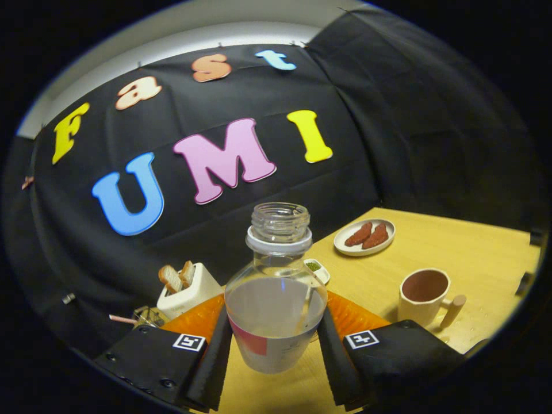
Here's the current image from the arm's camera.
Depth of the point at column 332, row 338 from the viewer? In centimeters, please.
6.8 cm
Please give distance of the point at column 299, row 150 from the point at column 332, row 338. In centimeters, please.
82.8 cm
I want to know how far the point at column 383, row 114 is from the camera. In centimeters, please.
81.2 cm
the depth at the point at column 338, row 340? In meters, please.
0.065 m
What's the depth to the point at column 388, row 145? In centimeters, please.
87.6 cm
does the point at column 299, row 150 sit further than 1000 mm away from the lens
no
